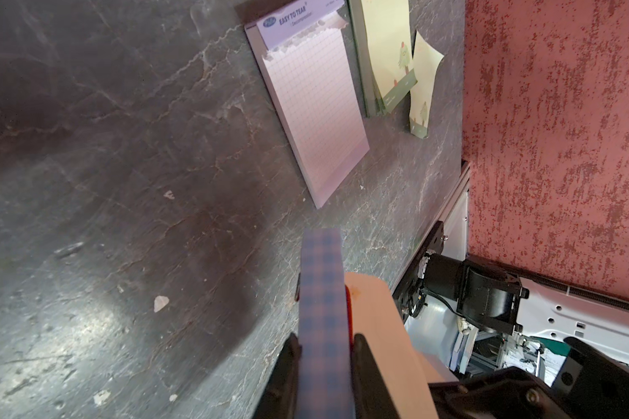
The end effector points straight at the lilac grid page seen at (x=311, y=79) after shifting 1 cm left and 6 cm up.
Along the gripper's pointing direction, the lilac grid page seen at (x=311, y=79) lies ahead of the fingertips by 17 cm.
